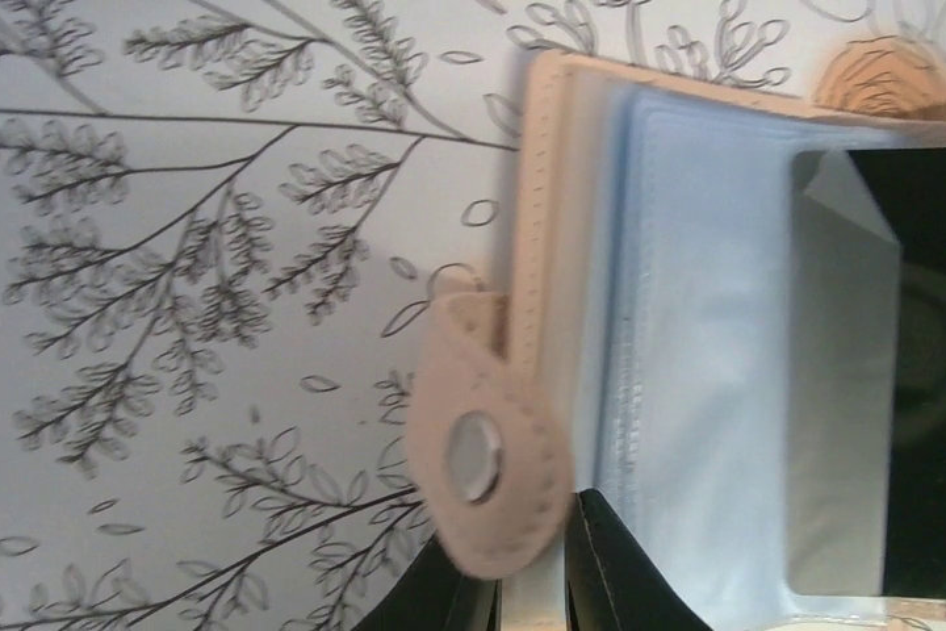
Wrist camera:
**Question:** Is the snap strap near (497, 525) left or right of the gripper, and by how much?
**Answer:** left by 0.2 in

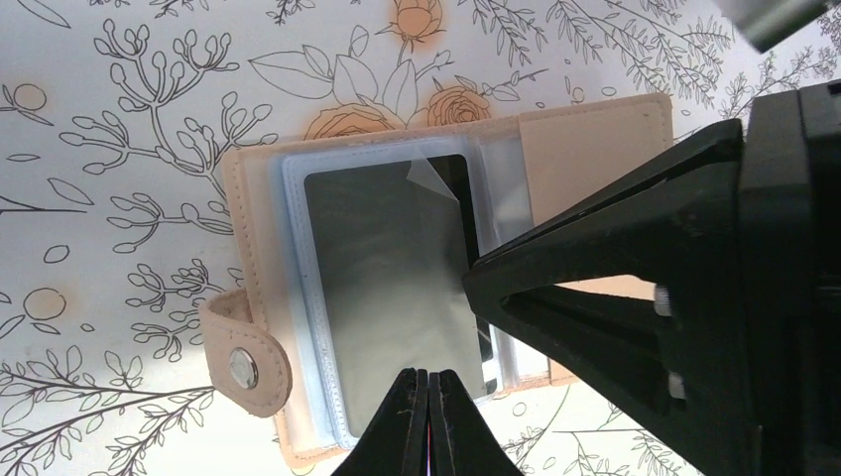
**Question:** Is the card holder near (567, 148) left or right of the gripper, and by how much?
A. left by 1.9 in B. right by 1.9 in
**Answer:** B.

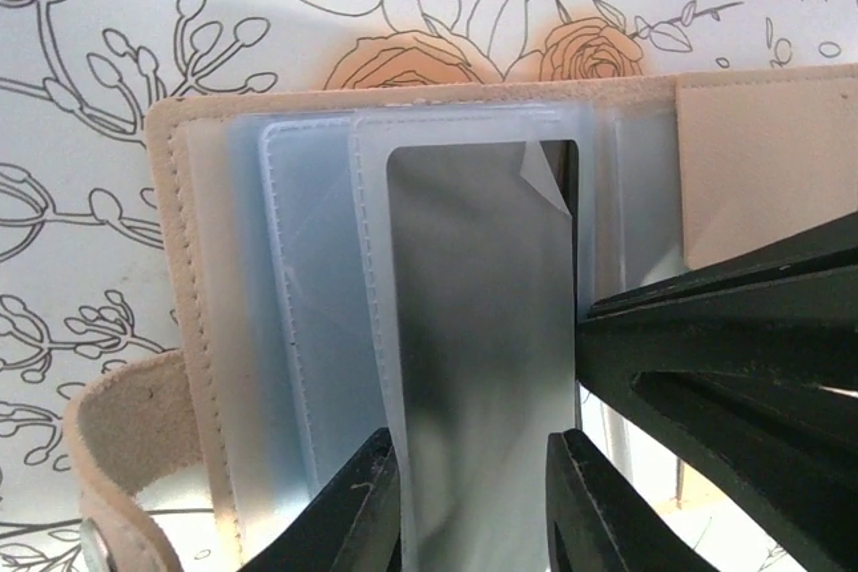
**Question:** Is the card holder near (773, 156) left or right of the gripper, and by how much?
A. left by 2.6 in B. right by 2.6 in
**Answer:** B.

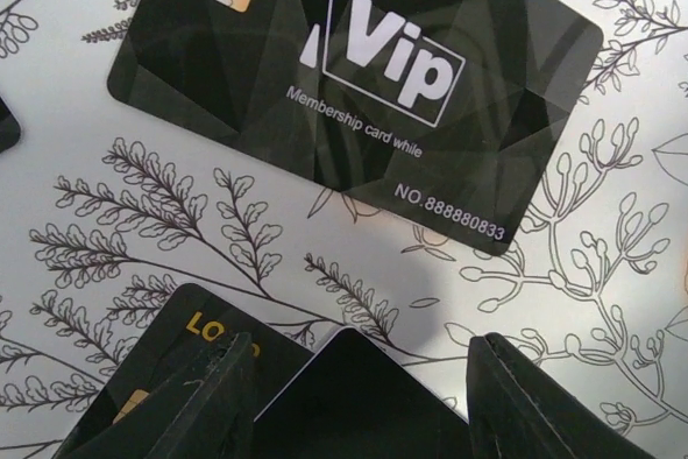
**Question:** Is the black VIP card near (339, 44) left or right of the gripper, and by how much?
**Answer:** left by 0.2 in

